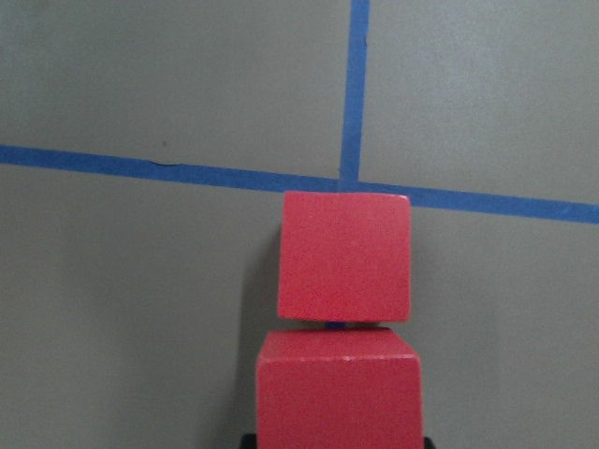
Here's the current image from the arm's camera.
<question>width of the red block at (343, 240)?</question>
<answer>roughly 1.9 inches</answer>
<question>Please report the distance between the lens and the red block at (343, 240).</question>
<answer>roughly 6.6 inches</answer>
